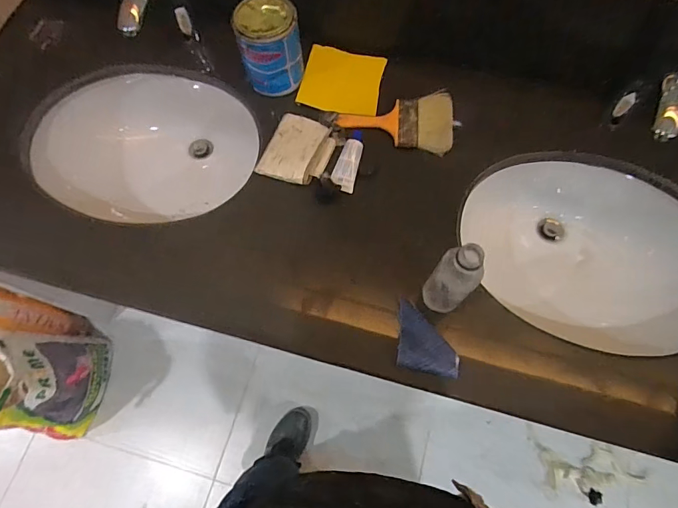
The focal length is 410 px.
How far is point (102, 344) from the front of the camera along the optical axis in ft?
4.542

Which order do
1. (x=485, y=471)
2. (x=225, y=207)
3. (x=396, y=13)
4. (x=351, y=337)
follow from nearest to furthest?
1. (x=351, y=337)
2. (x=225, y=207)
3. (x=396, y=13)
4. (x=485, y=471)

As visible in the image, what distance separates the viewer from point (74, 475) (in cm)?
131.8

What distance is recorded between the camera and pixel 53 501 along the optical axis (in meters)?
1.294

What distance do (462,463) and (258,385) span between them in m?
0.696

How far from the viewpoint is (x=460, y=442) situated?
1308mm

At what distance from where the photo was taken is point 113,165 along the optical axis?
0.890 metres

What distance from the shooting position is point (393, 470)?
1.313 m

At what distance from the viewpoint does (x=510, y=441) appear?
1.316 meters

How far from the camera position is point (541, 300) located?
32.21 inches

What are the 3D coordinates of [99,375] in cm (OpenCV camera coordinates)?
(-76.4, 38.7, 132.1)

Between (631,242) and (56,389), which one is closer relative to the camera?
(631,242)

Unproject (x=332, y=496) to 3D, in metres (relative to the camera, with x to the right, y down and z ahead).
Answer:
(-0.005, 0.187, 0.320)

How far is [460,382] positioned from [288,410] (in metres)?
0.906

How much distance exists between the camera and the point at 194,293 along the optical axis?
65.3cm

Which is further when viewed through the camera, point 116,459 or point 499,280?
point 116,459

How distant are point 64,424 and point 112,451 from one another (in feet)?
0.658

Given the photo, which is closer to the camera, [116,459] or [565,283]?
[565,283]

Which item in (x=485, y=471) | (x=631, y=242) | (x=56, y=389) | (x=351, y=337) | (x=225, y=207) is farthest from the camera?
(x=485, y=471)

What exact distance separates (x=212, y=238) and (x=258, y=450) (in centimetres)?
91.8

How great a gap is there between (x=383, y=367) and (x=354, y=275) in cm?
14.9

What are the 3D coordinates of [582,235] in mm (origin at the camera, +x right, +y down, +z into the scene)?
(509, -38, 867)

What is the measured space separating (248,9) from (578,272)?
2.651 ft
